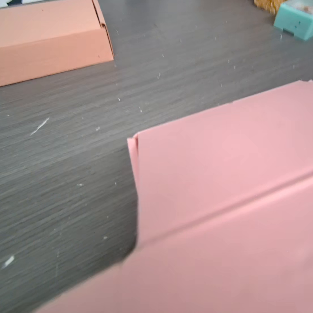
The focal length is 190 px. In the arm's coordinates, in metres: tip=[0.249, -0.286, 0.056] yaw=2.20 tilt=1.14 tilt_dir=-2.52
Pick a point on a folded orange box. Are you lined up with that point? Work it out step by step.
Folded orange box: pixel (36, 40)
Spot straight below the gripper: (180, 262)
Error right in the image: about -0.164 m
Error up in the image: about 0.197 m
Image right, in the arm's axes = (cos(yaw), sin(yaw)) = (cos(2.20), sin(2.20)) = (-0.589, 0.808)
Image up, in the arm's axes = (-sin(yaw), cos(yaw)) = (-0.808, -0.589)
Move = error right * image right + error up * image up = -0.164 * (-0.589, 0.808) + 0.197 * (-0.808, -0.589) = (-0.063, -0.249) m
New position = tip + move = (0.249, -0.286) + (-0.063, -0.249) = (0.186, -0.535) m
Distance to move = sqrt((-0.063)^2 + (-0.249)^2) = 0.257 m
Lined up (within 0.02 m)? 0.257 >= 0.02, so no
